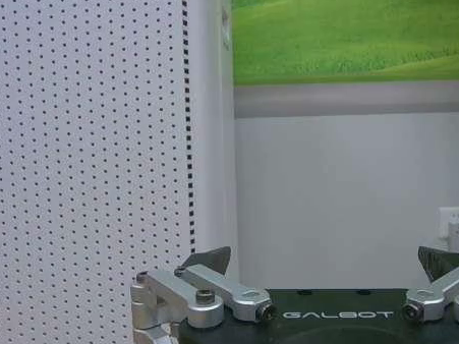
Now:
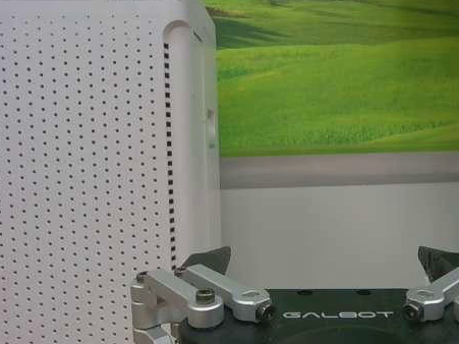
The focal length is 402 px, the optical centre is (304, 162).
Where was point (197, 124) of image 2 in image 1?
[214, 8]
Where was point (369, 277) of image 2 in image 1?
[384, 208]
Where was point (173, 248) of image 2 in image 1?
[190, 119]
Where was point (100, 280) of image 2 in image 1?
[117, 149]
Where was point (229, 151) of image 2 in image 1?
[243, 79]
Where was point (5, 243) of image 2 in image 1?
[25, 112]
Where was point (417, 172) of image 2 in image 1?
[432, 101]
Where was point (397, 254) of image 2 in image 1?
[412, 185]
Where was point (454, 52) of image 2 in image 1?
out of view
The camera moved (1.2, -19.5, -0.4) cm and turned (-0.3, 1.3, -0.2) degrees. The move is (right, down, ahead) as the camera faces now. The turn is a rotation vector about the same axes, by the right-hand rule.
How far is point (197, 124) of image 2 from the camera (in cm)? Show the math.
Same point in image 1: (214, 8)
Lens distortion: small
With the camera's turn undone = (214, 8) rotated by (0.3, -1.3, 0.2) degrees = (205, 4)
Parallax in y = 4 − 124 = -120 px
Pixels from centre = 4 − 162 = -158 px
Depth = (focal length × move down − pixels from centre × move ahead) ÷ parallax = (402 × (-19.5) − (-158) × (-0.4)) ÷ (-120) = (-7839 − 63.2) ÷ (-120) = -7902.2 ÷ (-120) = 65.9 cm
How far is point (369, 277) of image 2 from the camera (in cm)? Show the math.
Same point in image 1: (384, 208)
Lens distortion: small
With the camera's turn undone = (384, 208) rotated by (0.3, -1.3, 0.2) degrees = (374, 206)
Parallax in y = 206 − 277 = -71 px
Pixels from centre = 206 − 162 = 44 px
Depth = (focal length × move down − pixels from centre × move ahead) ÷ parallax = (402 × (-19.5) − 44 × (-0.4)) ÷ (-71) = (-7839 − (-17.6)) ÷ (-71) = -7821.4 ÷ (-71) = 110.2 cm
